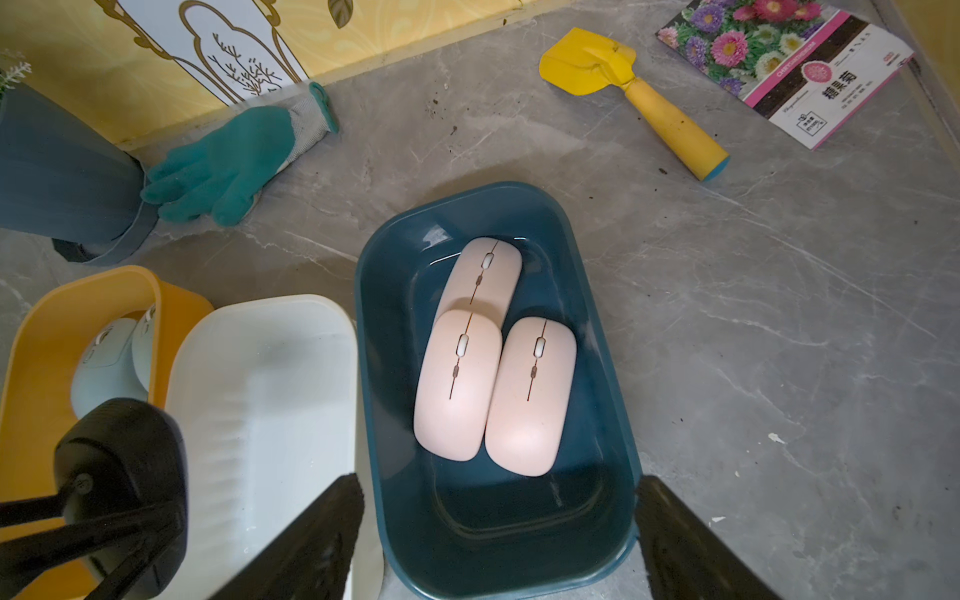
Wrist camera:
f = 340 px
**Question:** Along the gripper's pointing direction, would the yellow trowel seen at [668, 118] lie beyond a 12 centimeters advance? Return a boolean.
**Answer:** true

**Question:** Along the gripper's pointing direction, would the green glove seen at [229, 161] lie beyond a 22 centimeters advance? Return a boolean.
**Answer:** true

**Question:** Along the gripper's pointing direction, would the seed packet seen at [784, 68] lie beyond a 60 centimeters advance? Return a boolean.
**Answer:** false

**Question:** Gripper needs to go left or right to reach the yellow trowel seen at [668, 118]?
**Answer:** My answer: right.

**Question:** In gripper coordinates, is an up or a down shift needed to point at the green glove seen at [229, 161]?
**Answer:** It's up.

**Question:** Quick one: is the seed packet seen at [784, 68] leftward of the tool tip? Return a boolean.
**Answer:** false

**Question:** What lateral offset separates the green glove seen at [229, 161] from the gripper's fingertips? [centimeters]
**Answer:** It's 28.7 centimeters to the left.

